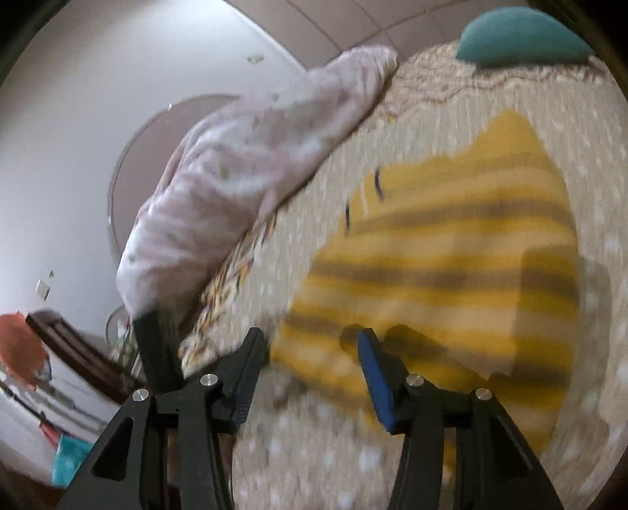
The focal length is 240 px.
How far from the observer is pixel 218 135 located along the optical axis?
1.720 ft

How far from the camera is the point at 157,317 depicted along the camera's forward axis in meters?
0.189

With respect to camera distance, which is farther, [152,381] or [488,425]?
[152,381]

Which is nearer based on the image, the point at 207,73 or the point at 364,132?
the point at 364,132

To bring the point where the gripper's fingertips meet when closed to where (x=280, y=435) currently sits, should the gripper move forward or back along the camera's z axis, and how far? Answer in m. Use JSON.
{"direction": "forward", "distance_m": 0.059}

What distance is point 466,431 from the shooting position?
53mm

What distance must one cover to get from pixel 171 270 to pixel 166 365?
0.429 m

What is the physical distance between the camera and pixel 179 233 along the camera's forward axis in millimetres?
542

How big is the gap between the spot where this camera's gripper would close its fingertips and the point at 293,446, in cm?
12.7

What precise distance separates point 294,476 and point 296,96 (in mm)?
755

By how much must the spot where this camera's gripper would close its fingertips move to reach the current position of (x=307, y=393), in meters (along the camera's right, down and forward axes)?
(-0.003, 0.078, 0.075)

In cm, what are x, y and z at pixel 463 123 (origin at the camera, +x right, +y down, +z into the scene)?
(24.8, -23.8, 27.8)

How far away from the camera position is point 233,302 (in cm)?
42.2

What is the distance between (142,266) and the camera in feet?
1.673

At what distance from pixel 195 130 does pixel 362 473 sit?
0.807 metres

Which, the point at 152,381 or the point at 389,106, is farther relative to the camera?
the point at 389,106

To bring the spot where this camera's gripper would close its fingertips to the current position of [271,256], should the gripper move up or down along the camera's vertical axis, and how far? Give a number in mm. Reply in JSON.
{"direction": "up", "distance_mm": 61}

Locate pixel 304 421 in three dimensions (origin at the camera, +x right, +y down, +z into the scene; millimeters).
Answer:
(-4, 134, 185)

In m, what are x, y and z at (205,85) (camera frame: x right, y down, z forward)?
(-0.759, -1.343, 1.256)

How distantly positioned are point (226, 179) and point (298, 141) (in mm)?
205

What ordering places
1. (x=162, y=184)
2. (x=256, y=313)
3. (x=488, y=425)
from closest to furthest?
(x=488, y=425), (x=256, y=313), (x=162, y=184)

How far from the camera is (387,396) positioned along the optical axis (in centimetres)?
7.0

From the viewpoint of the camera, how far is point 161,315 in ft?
0.686

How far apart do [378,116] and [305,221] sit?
1.354 ft

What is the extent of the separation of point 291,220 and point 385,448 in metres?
0.407

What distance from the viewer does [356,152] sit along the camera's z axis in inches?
18.39

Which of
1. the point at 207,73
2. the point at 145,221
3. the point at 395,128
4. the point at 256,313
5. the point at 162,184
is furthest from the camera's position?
the point at 207,73
